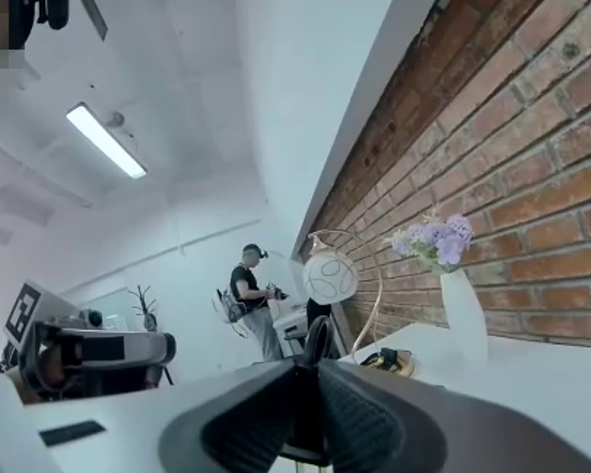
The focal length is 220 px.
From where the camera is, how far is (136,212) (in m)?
3.004

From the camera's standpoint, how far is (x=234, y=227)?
3.069 meters

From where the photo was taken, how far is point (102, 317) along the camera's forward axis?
8.434 feet

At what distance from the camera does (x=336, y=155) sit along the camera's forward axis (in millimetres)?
789

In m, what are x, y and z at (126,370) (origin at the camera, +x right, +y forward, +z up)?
(-0.136, 0.132, -0.103)

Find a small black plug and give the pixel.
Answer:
(311,412)

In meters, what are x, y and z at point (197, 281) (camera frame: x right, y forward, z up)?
(-1.341, 2.840, -0.594)

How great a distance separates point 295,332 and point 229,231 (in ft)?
5.593

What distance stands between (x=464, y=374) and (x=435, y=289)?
0.312m

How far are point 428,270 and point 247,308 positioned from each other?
6.257ft

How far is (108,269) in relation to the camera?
9.040 feet

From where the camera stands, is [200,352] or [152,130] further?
[200,352]

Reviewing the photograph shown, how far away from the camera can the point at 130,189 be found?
3100 millimetres

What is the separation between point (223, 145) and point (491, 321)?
3.365m

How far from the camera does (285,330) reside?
2.081m

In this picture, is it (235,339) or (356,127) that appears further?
(235,339)

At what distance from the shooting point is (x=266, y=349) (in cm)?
207.6

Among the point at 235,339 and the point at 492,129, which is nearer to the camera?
the point at 492,129
